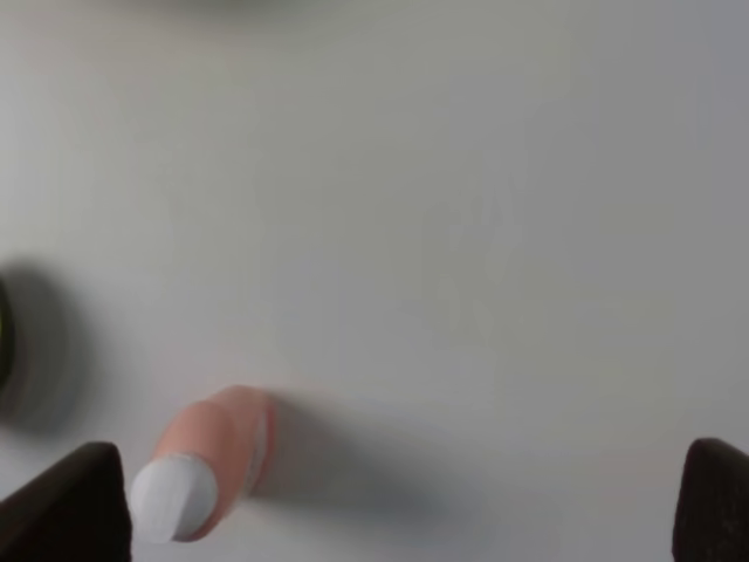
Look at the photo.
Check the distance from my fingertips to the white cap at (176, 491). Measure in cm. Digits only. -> 15.8
